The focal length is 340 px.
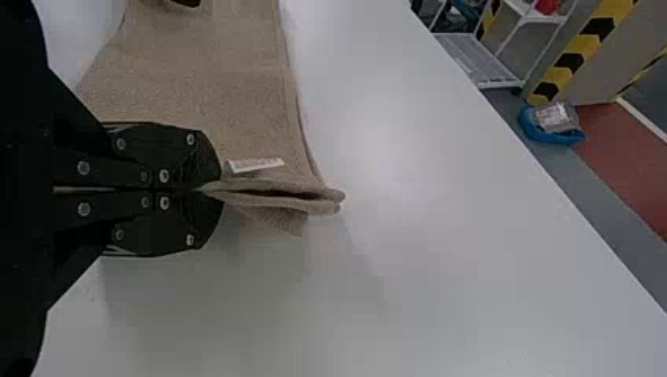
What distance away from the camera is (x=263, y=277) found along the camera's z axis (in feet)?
0.737

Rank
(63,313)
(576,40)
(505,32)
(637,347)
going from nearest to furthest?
(63,313), (637,347), (576,40), (505,32)

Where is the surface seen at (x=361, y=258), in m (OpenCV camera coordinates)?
(0.016, 0.052, 0.251)

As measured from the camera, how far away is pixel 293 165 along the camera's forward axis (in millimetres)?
282

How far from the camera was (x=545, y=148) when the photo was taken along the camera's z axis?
1.849m

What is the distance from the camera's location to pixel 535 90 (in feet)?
6.660

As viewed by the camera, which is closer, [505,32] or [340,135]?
[340,135]

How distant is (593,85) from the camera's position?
2098mm

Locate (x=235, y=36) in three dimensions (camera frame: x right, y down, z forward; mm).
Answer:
(-112, -163, 368)

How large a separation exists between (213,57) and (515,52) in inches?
87.69

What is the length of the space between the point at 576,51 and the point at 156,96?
2.179 metres

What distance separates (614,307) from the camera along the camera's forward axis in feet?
0.883

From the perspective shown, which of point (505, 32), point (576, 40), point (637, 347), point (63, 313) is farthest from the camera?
point (505, 32)

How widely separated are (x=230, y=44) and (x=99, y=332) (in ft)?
0.947

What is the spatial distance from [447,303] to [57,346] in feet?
0.767

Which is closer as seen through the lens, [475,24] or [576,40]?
[576,40]

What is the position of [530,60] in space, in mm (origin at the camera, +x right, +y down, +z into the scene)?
(1137, -750, 2004)

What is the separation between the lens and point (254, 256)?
0.232 metres

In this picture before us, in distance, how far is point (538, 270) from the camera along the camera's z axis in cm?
27.7

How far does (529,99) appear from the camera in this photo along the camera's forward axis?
2081 mm

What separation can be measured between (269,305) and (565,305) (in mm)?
224

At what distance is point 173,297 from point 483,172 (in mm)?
290
